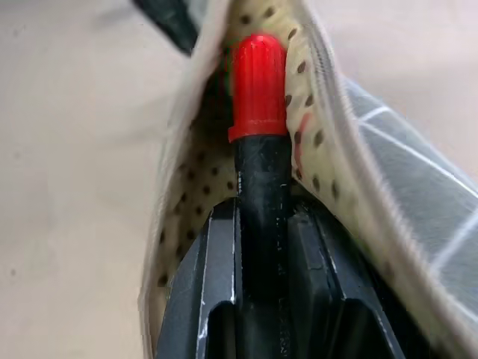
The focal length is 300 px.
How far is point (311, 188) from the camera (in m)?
0.085
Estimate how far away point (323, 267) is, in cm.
6.3
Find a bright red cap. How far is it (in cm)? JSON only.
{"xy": [258, 82], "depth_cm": 8.8}
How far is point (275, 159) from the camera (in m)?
0.087
